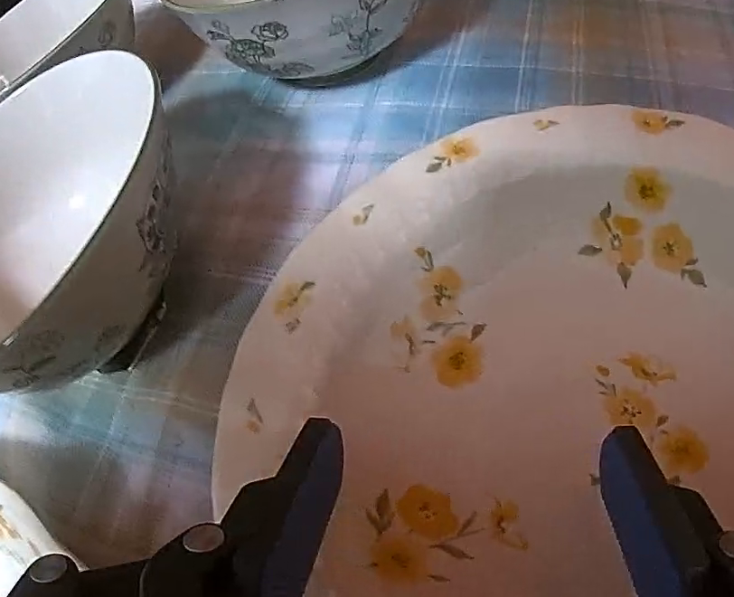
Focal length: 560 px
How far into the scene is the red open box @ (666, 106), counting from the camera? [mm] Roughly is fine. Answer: Not in view.
How far away from the viewer does the yellow-flowered plate @ (551, 336) sit? [mm] Roughly is fine. Answer: 148
